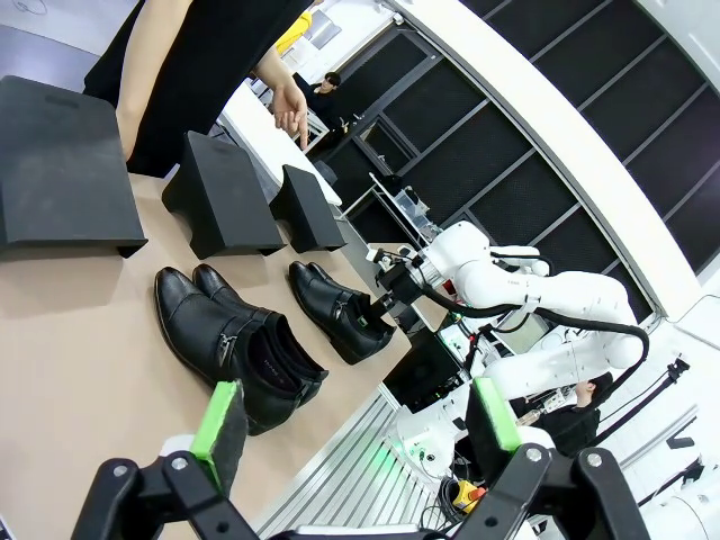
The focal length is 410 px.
Operator: What is the depth value of the spot at (243, 18) in metres?
Robot: 0.70 meters.
Operator: Give the 3D distance separating the spot at (459, 275) and the spot at (339, 95). Use metres.
Robot: 4.25 meters.
Operator: How much distance lies between the spot at (243, 18) and the spot at (531, 46), point to point in metres?
Robot: 4.01 meters.
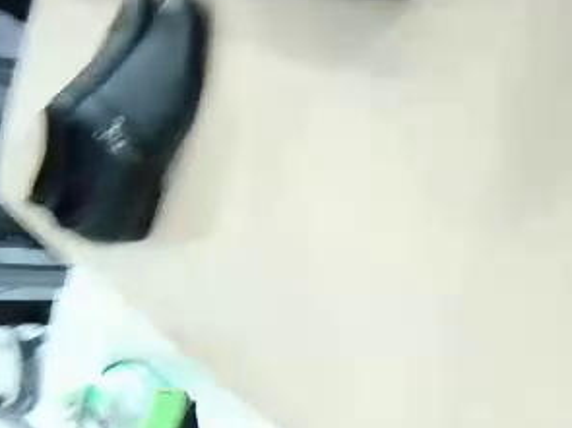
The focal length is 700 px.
Operator: What is the depth value of the spot at (547, 20) in metres?
Robot: 0.43 meters.
Operator: Give the 3D distance separating the spot at (82, 262) and the spot at (443, 409). Use metres.
Robot: 0.52 meters.
Operator: How much distance lies between the spot at (305, 396) and the spot at (547, 20), point to point in metres?
Robot: 0.35 meters.
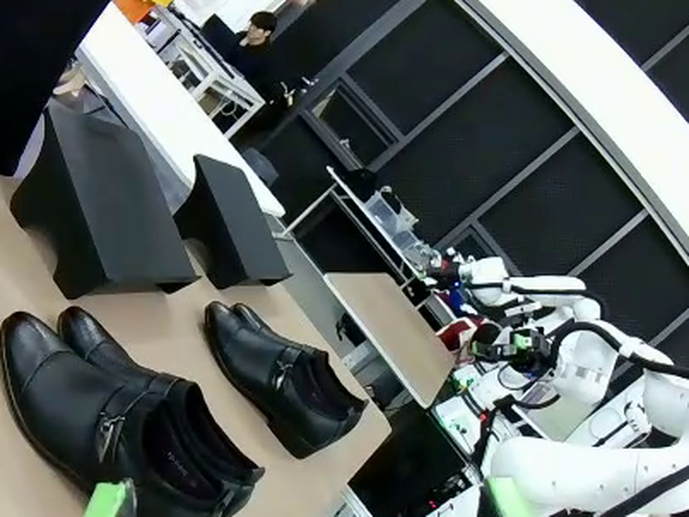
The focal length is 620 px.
Operator: What is the depth value of the spot at (512, 76) in metres?
Robot: 4.24 meters.
Operator: Give the 3D distance separating the spot at (448, 189) and the spot at (353, 219). Use metres.
Robot: 0.74 meters.
Operator: How much distance lies between the spot at (106, 314) and the spot at (512, 76), point to point in metres?
Robot: 4.08 meters.
